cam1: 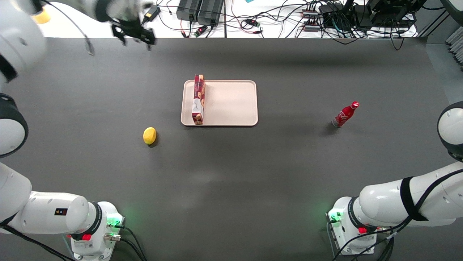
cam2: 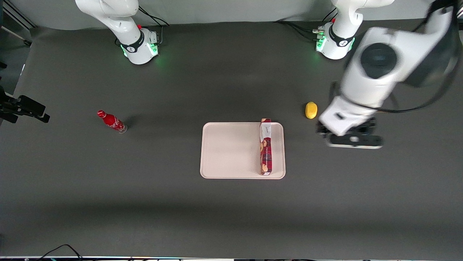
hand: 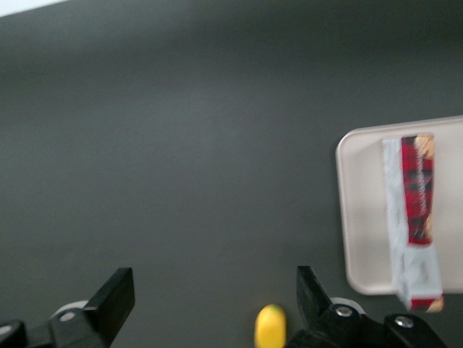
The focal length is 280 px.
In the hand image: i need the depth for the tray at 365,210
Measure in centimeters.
45.0
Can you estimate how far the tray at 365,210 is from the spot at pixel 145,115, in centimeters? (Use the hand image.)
41.1
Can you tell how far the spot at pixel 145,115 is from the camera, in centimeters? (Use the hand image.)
50.7
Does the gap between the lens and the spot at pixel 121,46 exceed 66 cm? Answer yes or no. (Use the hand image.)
no
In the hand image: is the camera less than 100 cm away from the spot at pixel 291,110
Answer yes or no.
yes
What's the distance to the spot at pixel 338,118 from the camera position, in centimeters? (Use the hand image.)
45.0
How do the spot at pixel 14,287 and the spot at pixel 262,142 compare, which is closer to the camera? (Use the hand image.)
spot at pixel 262,142
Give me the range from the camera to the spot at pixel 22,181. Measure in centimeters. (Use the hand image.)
56.2
